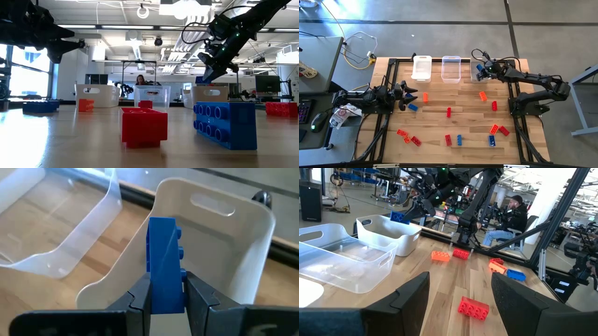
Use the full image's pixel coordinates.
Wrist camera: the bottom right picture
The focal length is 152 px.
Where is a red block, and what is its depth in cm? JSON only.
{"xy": [473, 307], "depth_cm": 32.3}
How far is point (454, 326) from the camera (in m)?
0.295
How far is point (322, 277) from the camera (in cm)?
30.3
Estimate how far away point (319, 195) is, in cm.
243.0
